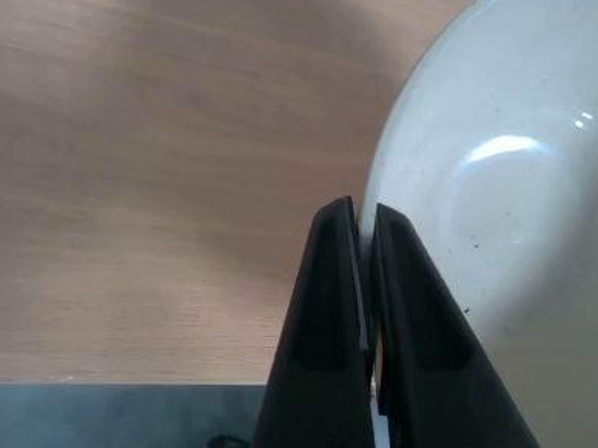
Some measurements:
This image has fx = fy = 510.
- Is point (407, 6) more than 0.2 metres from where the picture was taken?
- yes
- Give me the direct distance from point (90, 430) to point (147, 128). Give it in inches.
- about 31.0 inches
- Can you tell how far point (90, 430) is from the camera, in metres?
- about 0.830 metres
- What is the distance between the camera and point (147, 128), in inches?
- about 7.9 inches
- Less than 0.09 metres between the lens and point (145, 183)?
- no
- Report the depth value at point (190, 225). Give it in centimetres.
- about 19.8 centimetres
